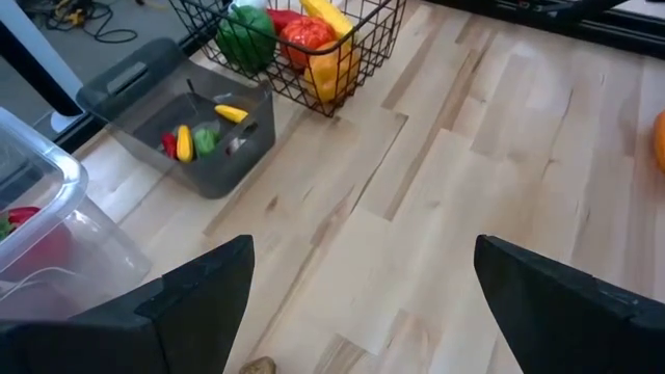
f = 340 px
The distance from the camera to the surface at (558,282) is 7 cm.
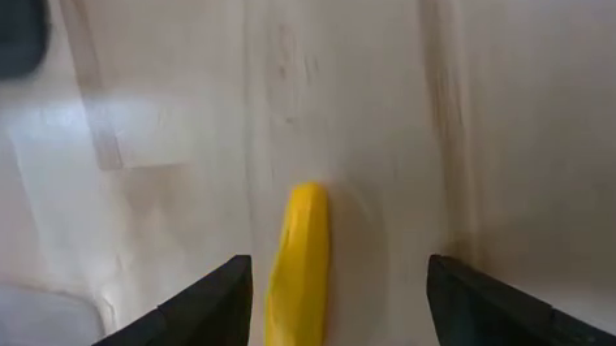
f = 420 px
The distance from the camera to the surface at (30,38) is 14 cm.
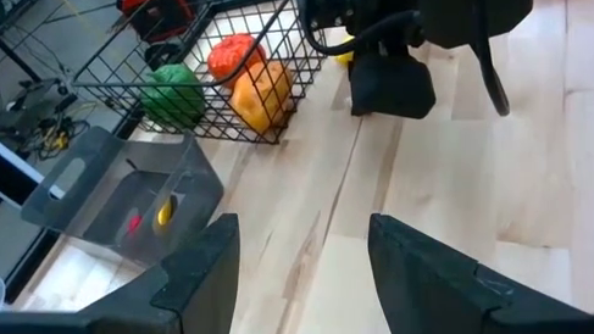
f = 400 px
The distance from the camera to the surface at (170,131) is 55 cm.
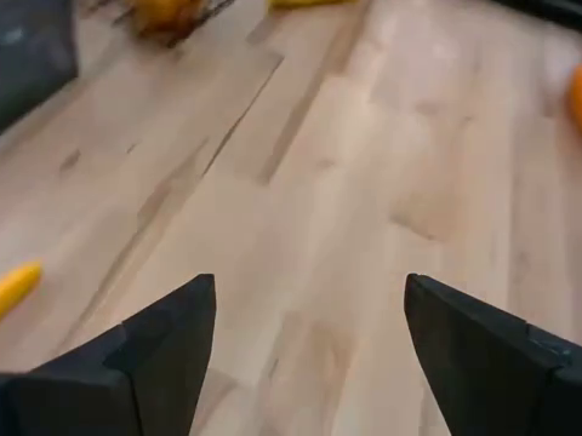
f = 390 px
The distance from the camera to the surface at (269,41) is 38 cm.
